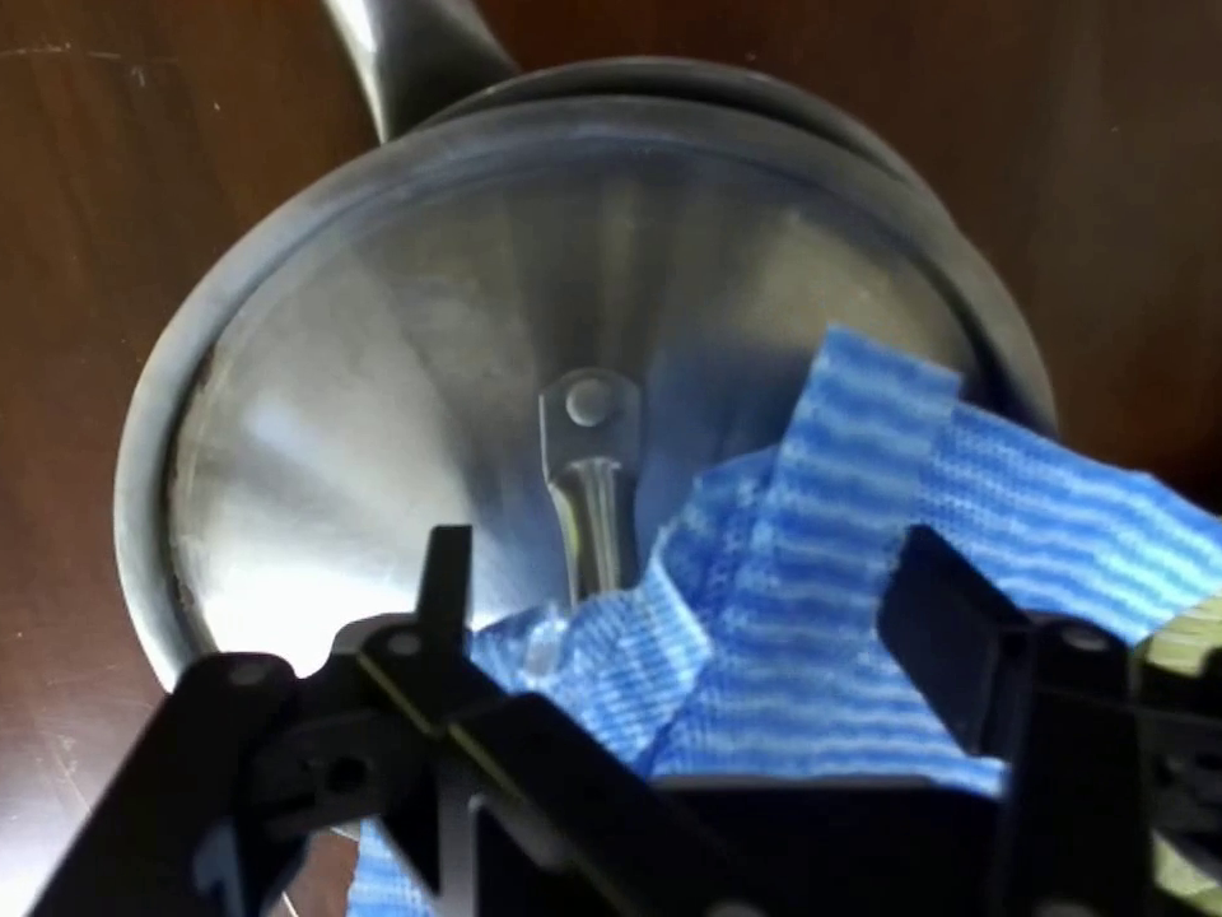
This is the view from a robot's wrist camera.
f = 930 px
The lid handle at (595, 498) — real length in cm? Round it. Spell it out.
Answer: Four centimetres
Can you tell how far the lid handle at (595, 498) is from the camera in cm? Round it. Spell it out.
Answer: Seventeen centimetres
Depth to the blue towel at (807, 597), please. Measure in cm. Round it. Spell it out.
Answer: Sixteen centimetres
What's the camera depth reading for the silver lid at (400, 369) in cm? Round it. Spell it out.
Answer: Seventeen centimetres
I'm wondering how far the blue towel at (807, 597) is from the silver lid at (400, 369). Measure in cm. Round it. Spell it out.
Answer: Eight centimetres
